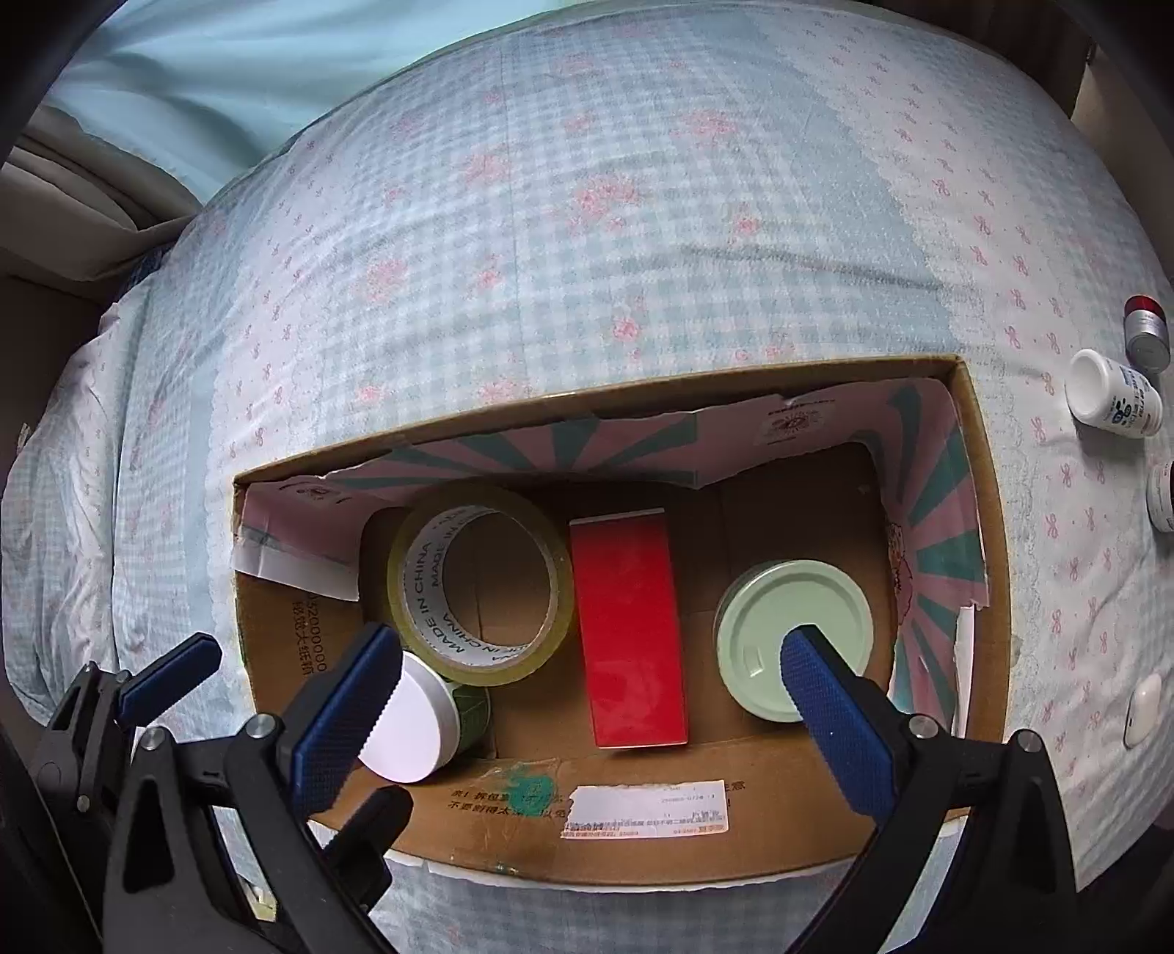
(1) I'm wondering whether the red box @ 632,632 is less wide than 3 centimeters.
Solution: no
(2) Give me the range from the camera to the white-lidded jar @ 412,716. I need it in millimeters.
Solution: The white-lidded jar @ 412,716 sits about 182 millimeters away.
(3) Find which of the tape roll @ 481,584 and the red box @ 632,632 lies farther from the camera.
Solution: That would be the tape roll.
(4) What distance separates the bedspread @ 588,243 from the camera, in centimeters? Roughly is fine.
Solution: Roughly 24 centimeters from the viewpoint.
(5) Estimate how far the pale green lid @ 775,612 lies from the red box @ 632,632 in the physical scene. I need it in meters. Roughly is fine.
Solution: My estimate is 0.06 meters.
